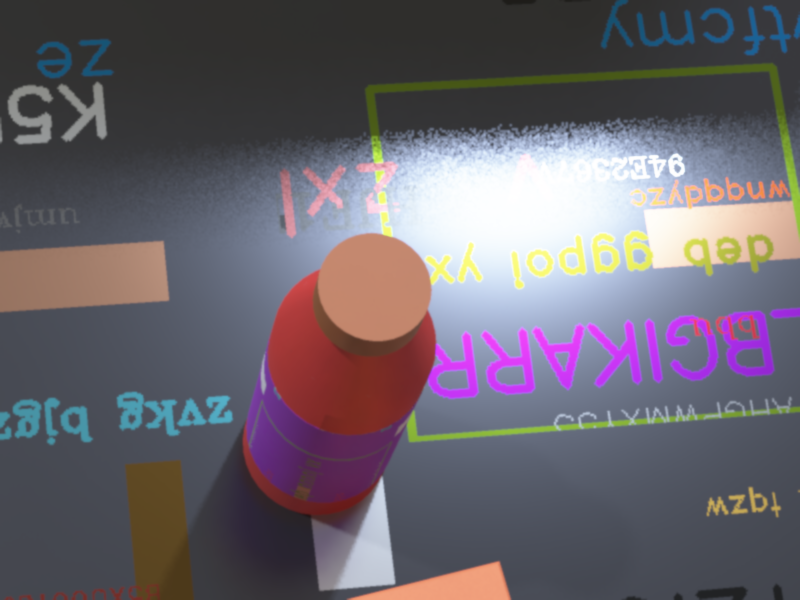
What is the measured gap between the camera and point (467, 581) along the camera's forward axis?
763 mm

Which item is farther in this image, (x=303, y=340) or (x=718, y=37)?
(x=718, y=37)

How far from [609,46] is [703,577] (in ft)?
0.601

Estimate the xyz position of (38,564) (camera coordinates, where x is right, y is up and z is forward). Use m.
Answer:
(-0.110, -0.080, 0.801)

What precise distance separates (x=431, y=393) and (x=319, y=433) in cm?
10.2

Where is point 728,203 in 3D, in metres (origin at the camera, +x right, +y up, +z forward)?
(0.108, 0.032, 0.872)

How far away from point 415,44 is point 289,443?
175 millimetres

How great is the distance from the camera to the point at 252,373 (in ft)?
2.724

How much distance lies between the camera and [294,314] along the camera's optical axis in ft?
2.351

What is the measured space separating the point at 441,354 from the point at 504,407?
0.086 feet

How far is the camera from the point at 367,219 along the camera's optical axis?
0.853 meters

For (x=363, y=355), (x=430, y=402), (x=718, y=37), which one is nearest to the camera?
(x=363, y=355)

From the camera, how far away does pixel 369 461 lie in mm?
770

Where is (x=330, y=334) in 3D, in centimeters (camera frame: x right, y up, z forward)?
(-1.8, -0.9, 69.3)

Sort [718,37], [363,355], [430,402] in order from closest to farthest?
[363,355], [430,402], [718,37]

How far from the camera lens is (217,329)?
2.735ft

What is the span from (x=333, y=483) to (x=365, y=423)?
0.200 ft

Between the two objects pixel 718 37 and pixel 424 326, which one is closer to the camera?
pixel 424 326

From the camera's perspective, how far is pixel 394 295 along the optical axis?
689 mm

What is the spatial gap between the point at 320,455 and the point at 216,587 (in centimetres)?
7.3

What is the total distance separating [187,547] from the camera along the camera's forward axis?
809mm

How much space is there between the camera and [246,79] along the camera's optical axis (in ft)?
2.834

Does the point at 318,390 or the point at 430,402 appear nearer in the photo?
the point at 318,390
